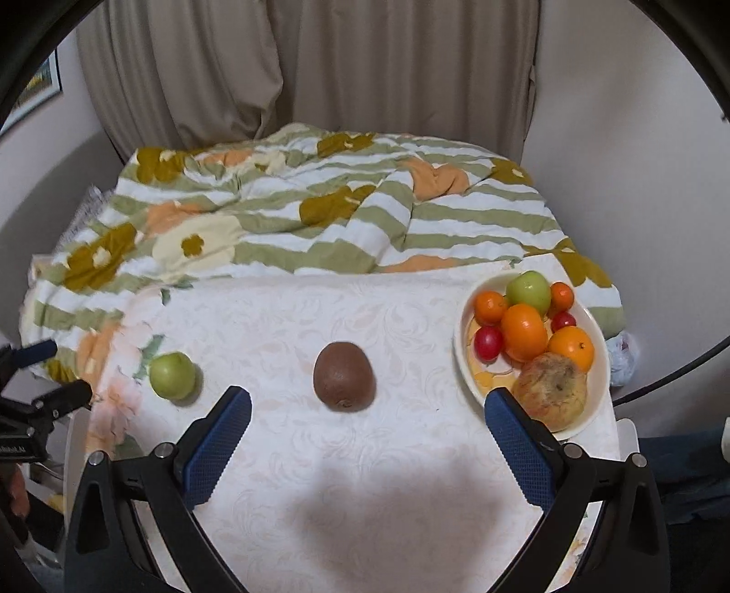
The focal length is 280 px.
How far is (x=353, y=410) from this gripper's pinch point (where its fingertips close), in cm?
13.2

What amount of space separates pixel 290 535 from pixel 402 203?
710mm

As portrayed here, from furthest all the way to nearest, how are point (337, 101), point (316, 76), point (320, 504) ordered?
point (337, 101)
point (316, 76)
point (320, 504)

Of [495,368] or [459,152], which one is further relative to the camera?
[459,152]

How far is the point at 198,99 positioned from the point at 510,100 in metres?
1.425

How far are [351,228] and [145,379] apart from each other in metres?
0.463

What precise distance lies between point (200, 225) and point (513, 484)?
83.2 cm

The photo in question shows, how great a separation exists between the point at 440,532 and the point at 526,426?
185mm

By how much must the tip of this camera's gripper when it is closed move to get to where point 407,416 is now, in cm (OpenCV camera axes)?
(3.7, 6.0, 11.6)

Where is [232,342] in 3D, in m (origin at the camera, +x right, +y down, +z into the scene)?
(-0.149, 0.034, 0.289)

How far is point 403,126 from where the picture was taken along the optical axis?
111.0cm

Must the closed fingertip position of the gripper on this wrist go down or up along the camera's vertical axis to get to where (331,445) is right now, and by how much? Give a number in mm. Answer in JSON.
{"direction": "down", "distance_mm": 83}

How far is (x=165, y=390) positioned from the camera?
0.217 m

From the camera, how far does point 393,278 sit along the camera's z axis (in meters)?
0.347

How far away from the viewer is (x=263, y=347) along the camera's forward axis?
28.6cm

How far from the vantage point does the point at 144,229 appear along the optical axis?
66.9cm

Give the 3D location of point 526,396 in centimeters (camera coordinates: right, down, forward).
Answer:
(13.4, 7.1, 20.0)

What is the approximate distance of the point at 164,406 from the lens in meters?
0.241

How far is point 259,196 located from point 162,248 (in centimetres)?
32.9

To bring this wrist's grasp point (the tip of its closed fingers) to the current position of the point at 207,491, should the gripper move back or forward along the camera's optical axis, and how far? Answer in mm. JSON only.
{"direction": "back", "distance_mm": 66}

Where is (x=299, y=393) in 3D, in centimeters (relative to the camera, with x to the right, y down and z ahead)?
(-6.4, 7.9, 25.8)

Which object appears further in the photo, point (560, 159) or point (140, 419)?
point (560, 159)

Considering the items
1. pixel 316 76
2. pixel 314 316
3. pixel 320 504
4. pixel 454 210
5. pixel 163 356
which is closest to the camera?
pixel 320 504

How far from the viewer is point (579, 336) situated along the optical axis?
0.226m

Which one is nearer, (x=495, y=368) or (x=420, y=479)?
(x=420, y=479)

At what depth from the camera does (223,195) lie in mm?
758

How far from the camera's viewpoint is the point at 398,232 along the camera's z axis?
0.636m
